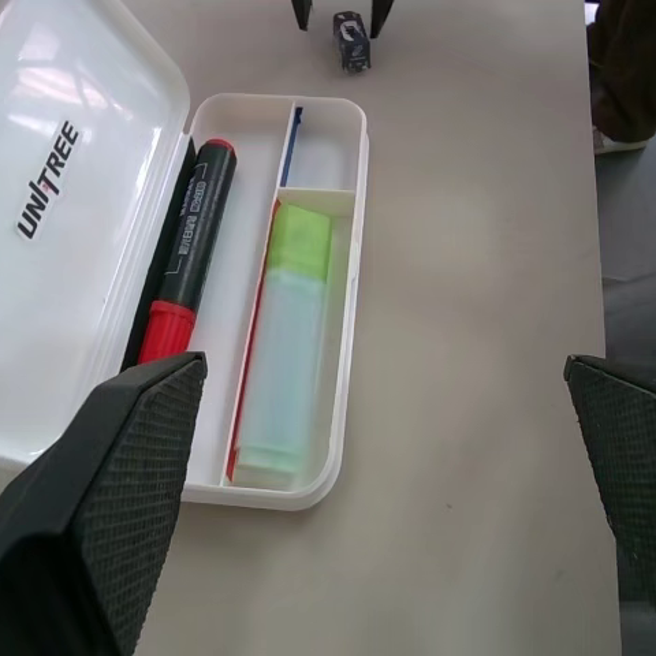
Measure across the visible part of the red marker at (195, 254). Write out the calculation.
Physical size ≈ 1.5 cm
Endpoints: (174, 249), (209, 258)
Size in pixels = √((209 − 174)² + (258 − 249)²) = 36 px
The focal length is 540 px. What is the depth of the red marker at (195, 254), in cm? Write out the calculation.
Depth = focal length × physical size / size in pixels = 540 × 1.5 / 36 = 22.5 cm
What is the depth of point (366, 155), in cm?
25.8
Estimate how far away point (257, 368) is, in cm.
21.2
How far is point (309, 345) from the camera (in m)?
0.22
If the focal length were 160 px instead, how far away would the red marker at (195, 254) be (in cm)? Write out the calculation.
Depth = focal length × physical size / size in pixels = 160 × 1.5 / 36 = 6.7 cm
